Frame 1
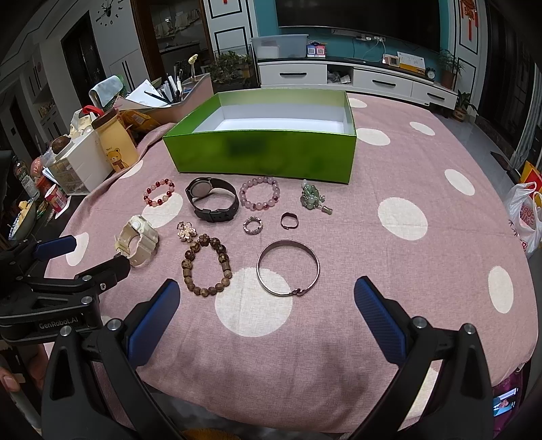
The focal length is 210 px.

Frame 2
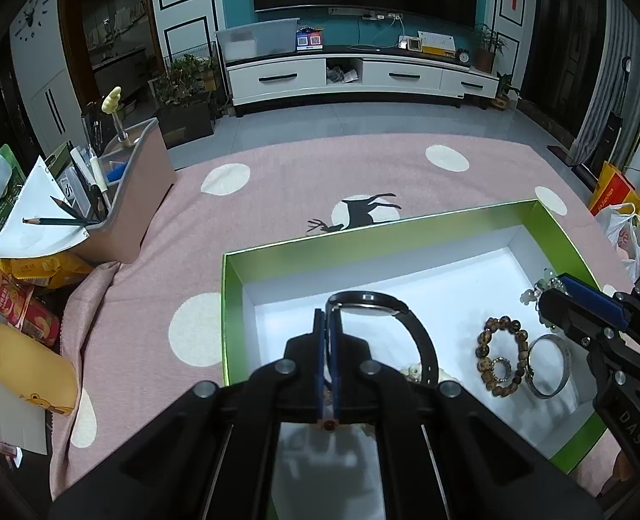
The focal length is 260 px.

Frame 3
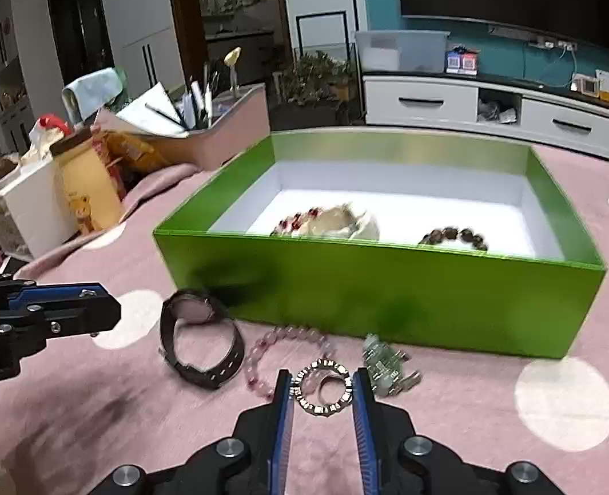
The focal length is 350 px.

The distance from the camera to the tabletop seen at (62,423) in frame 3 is 18.2 centimetres.
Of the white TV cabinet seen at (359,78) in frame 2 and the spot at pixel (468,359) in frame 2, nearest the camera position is the spot at pixel (468,359) in frame 2.
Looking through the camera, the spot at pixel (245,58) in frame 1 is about 151.8 centimetres away.
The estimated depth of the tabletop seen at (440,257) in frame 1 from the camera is 17.8 centimetres.
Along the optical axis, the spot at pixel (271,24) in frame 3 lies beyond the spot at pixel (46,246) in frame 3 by 312.4 centimetres.
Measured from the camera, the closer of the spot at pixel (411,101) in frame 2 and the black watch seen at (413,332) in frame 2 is the black watch seen at (413,332) in frame 2.
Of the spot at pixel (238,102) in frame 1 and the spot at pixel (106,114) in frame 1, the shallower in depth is the spot at pixel (106,114) in frame 1.
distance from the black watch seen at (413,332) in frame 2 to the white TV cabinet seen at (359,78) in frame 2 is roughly 177.9 centimetres
